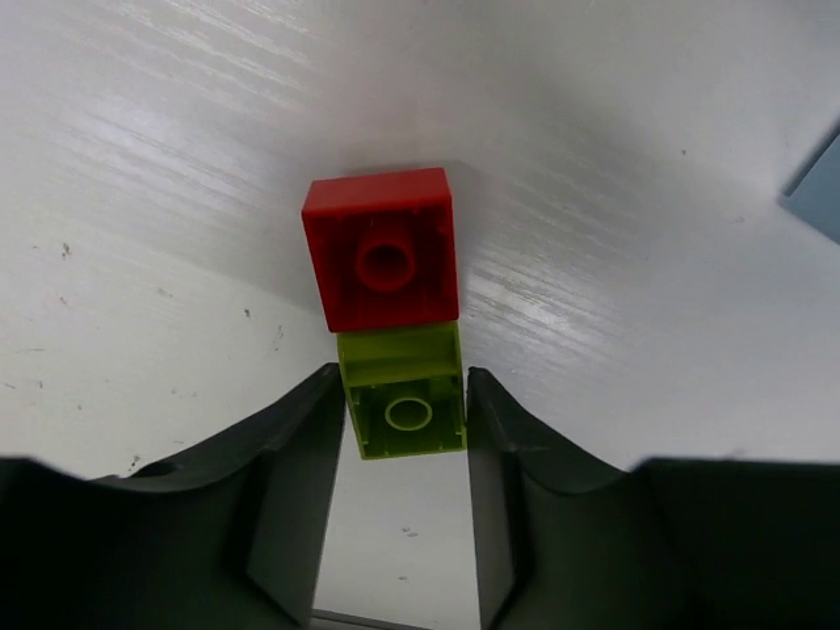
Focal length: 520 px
> right or left: the light blue bin located at (820, 197) position relative to gripper in the photo?
Right
> Given the fingertips' 8 centimeters straight-line range, does the red lego located at (385, 251) lie in range? Write 1 for yes and 0 for no.
1
> Left or right: which way does the light blue bin located at (820, 197) travel to reach the yellow-green lego located at (403, 410) in this shot?
Left
> Does the gripper undershoot the light blue bin located at (820, 197) with its fingertips when it advances 7 centimeters in its pointing direction? Write 1 for yes and 0 for no.
0
